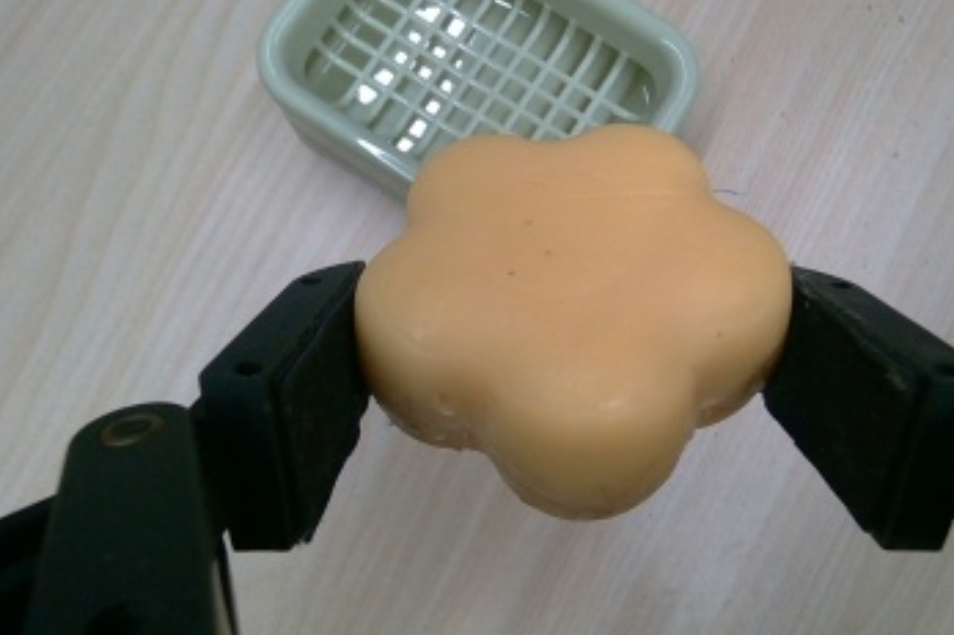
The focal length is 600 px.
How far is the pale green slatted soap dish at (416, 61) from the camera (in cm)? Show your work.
Physical size ≈ 12.9 cm
Edge pixels: (268, 85), (694, 85)
Apparent size = 694 - 268 = 426 px
Distance = focal length * physical size / apparent size = 600 * 12.9 / 426 = 18.2 cm
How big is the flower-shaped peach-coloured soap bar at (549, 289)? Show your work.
Physical size ≈ 5.8 cm
Edge pixels: (409, 208), (743, 403)
Apparent size = sqrt((743 - 409)^2 + (403 - 208)^2) = 387 px
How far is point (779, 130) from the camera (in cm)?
20.9
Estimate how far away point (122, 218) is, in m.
0.203
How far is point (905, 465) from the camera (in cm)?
7.1
